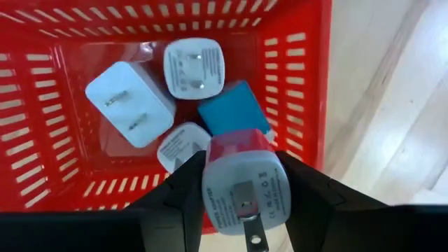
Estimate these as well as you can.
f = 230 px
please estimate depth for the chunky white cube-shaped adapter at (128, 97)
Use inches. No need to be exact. 4 inches
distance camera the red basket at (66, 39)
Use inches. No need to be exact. 5 inches
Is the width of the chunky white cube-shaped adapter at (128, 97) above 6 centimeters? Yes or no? no
